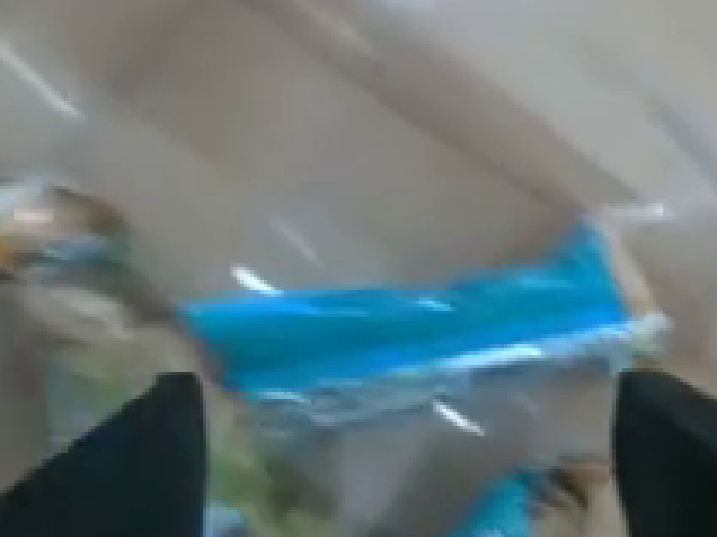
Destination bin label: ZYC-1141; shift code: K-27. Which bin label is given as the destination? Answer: The destination bin label is ZYC-1141.
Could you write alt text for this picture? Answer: A blurry close-up of shiny wrapped packets on a brownish surface, with two dark gripper fingers at the lower edges.
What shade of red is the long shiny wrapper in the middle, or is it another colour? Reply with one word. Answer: Blue
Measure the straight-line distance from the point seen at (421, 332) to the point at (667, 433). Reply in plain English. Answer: Around 13.4 centimeters.
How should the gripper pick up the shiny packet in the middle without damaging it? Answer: Close the jaws gently across its middle, since the thin shiny wrapping could crumple or tear.
